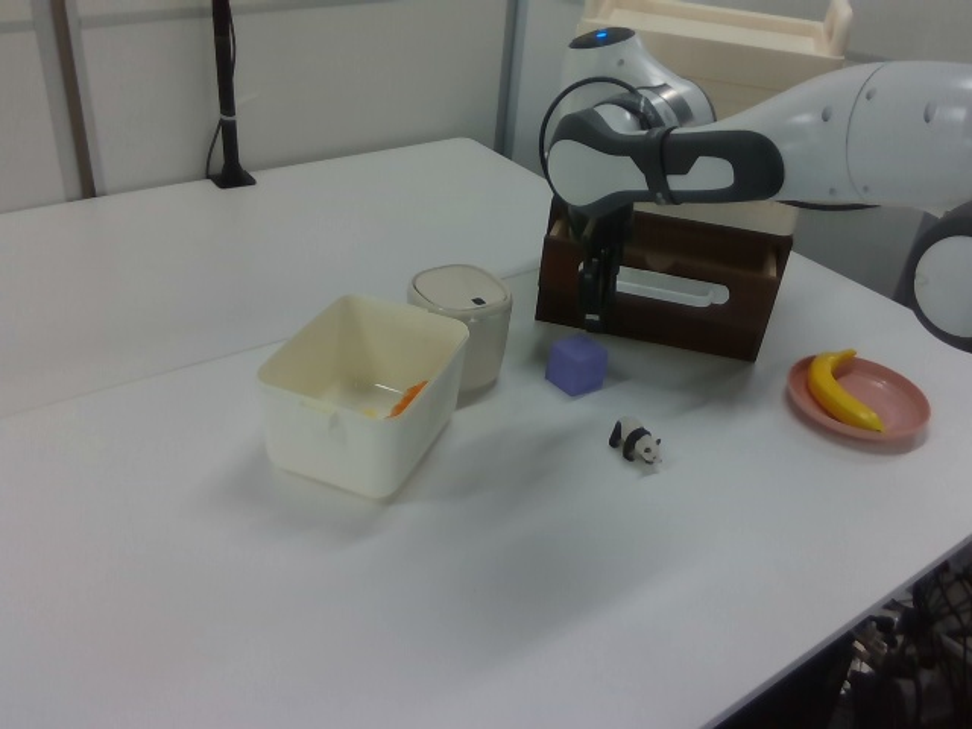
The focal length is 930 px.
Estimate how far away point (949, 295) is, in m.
0.598
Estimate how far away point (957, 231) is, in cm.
59.8
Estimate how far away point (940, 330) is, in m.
0.620
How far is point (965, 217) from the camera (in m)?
0.598
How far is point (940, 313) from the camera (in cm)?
61.0
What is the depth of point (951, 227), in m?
0.605
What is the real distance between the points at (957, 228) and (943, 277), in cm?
3.3
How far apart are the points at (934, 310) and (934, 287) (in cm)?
1.6
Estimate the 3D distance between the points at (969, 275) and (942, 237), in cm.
3.5
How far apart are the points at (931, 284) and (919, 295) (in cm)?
1.7
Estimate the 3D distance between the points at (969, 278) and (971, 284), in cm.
0.4
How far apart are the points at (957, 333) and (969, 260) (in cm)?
5.1
